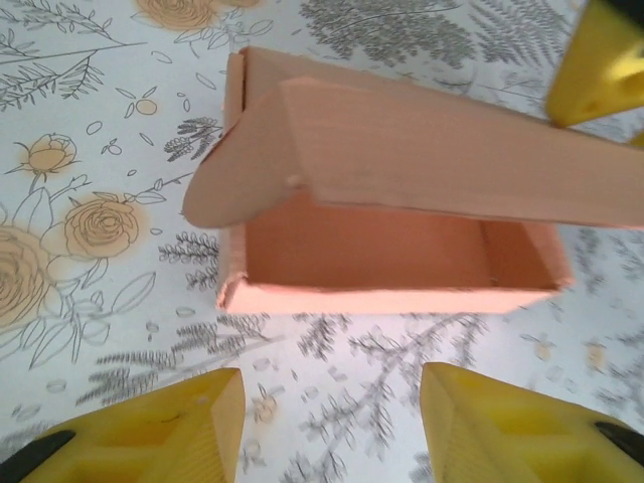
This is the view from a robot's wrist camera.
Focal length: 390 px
Question: How far forward is the paper box at [392, 252], measured from the fingertips along where the gripper points?
Answer: The forward offset of the paper box at [392, 252] from the gripper's fingertips along the tool axis is 10.6cm.

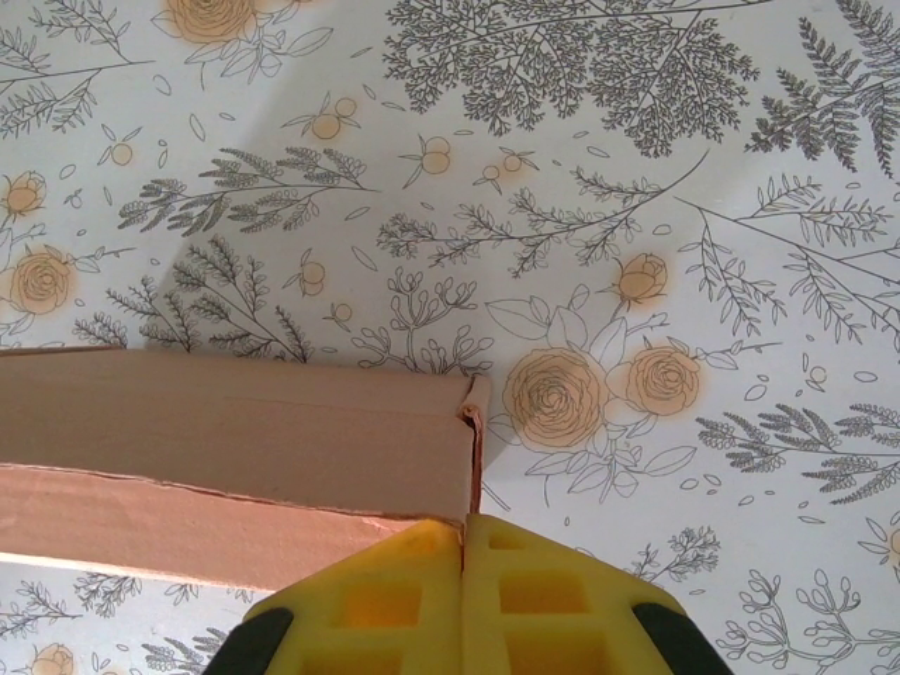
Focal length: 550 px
Question: How far forward is the box at [239, 436], measured from the fingertips along where the gripper points?
Answer: The forward offset of the box at [239, 436] from the gripper's fingertips along the tool axis is 3.2cm.

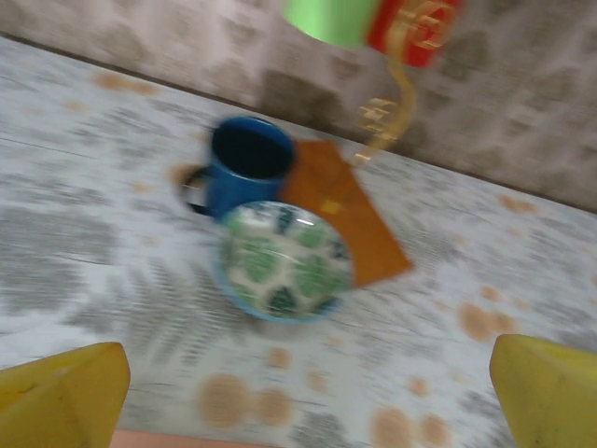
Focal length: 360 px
Question: How far forward is the bowl at [284, 262], measured from the fingertips along where the gripper points?
Answer: The forward offset of the bowl at [284, 262] from the gripper's fingertips along the tool axis is 23.9cm.

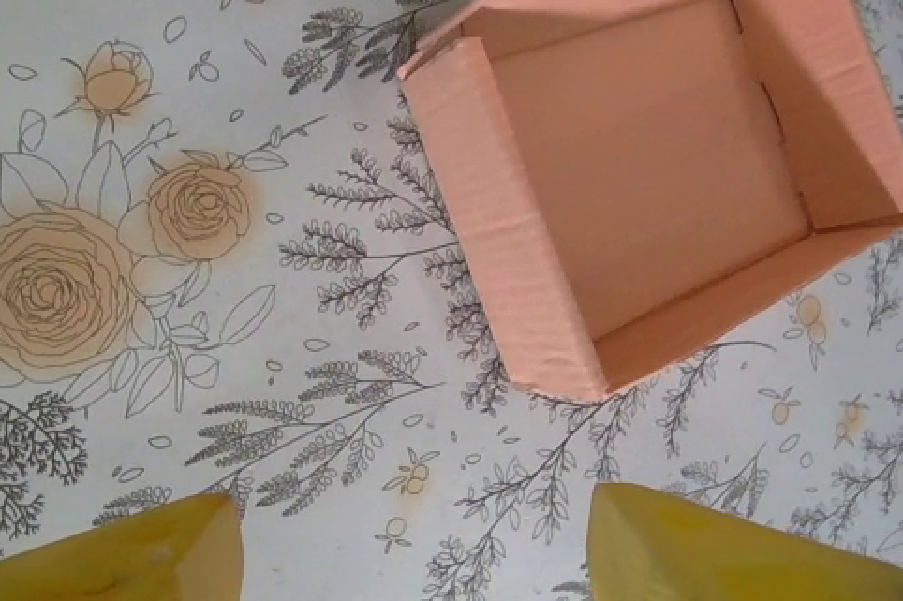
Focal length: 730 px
Question: How far forward is the box at [656, 186], measured from the fingertips along where the gripper points?
Answer: The forward offset of the box at [656, 186] from the gripper's fingertips along the tool axis is 17.0cm.

